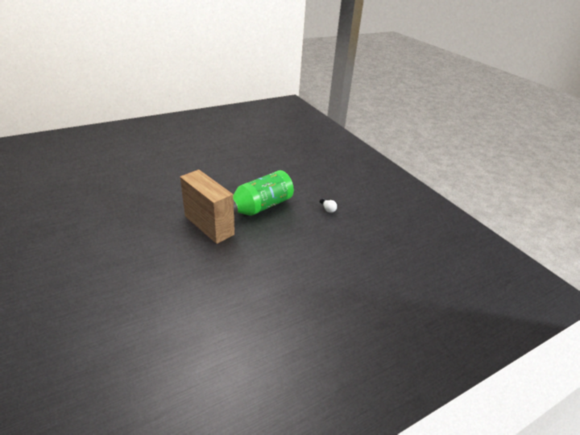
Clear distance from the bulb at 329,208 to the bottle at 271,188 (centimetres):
6
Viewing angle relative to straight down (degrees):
53
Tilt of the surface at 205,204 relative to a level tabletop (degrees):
90
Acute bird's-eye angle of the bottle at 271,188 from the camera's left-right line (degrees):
41
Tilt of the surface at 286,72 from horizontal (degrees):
90
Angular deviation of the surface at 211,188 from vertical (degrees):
90
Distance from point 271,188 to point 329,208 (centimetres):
12
